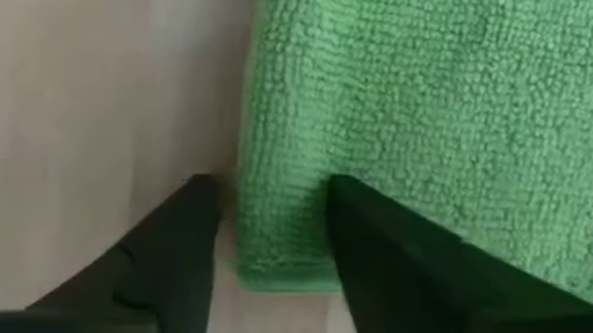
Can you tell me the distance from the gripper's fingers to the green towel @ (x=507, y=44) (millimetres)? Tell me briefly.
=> It measures 51 mm.
